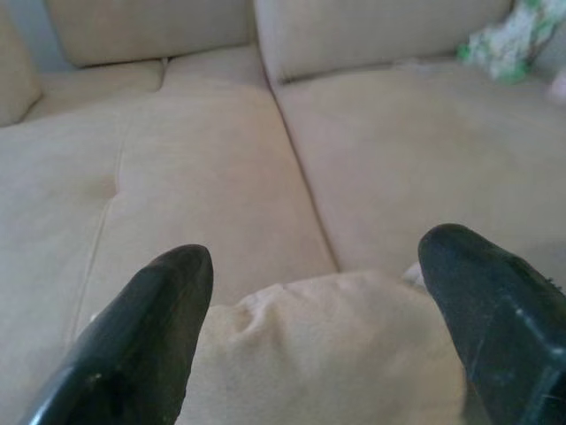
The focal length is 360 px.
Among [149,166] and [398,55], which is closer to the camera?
[149,166]

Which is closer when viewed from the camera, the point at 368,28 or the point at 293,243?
the point at 293,243

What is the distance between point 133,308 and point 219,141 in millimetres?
616

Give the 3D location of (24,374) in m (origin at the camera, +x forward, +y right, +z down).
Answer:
(0.340, -0.248, 0.153)

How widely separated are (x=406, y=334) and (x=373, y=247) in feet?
0.654

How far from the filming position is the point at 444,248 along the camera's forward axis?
9.1cm

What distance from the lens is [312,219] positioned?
48.9cm

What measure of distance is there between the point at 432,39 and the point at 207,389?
35.21 inches

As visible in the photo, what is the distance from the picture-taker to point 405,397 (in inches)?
9.68

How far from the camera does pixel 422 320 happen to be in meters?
0.251

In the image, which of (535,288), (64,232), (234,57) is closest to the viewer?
(535,288)

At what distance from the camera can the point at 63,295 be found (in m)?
0.393

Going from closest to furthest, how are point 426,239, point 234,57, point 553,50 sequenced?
point 426,239, point 553,50, point 234,57

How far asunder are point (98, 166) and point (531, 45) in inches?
35.17

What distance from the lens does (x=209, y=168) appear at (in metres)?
0.574

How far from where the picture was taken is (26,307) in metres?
0.383

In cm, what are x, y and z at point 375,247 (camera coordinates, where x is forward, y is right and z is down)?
(44.0, 11.0, 4.3)

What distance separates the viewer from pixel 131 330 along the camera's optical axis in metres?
0.061

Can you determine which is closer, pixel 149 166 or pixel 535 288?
pixel 535 288

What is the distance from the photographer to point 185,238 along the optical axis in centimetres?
45.3

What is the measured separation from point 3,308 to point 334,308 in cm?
36.3

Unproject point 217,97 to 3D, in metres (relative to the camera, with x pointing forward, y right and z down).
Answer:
(0.819, -0.156, -0.261)

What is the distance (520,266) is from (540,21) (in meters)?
0.918
